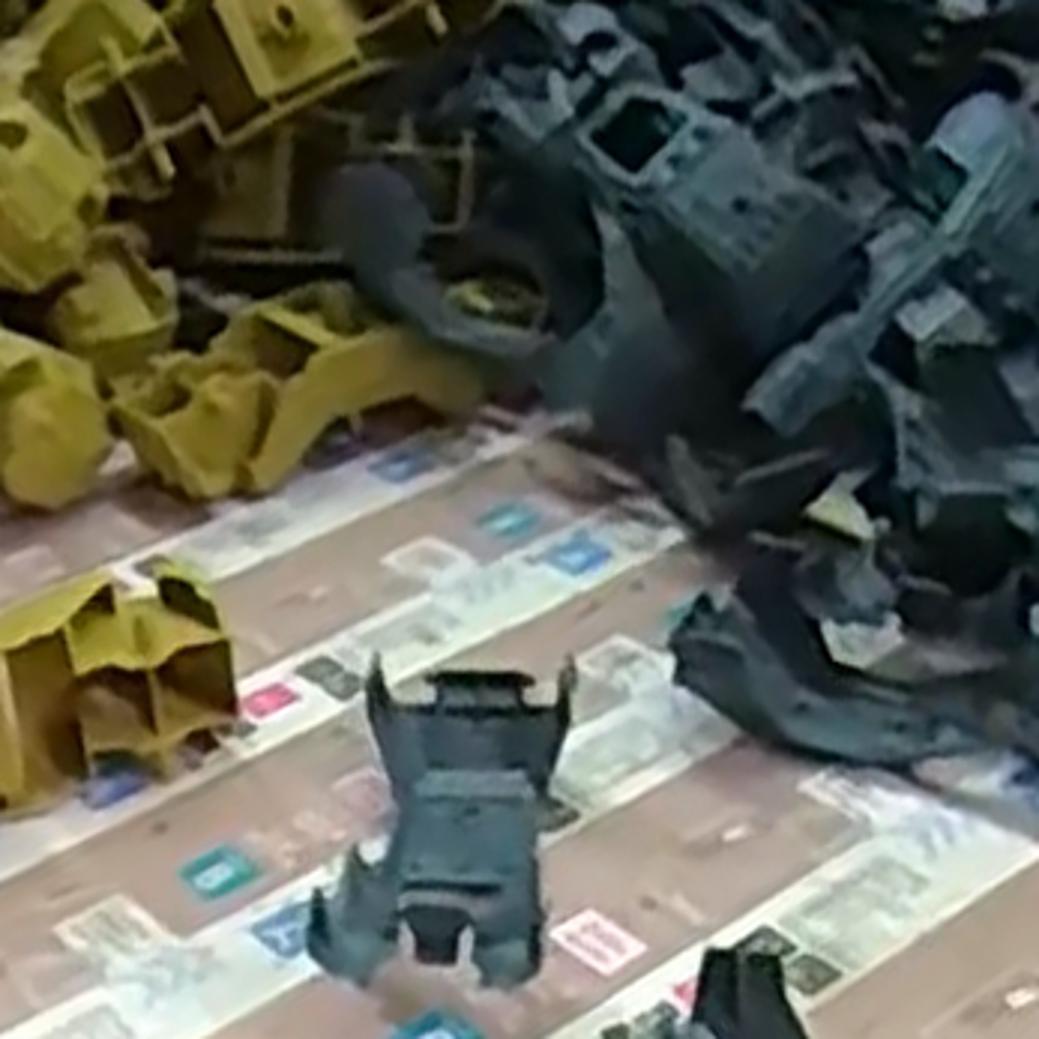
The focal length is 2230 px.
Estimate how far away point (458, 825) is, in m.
0.581
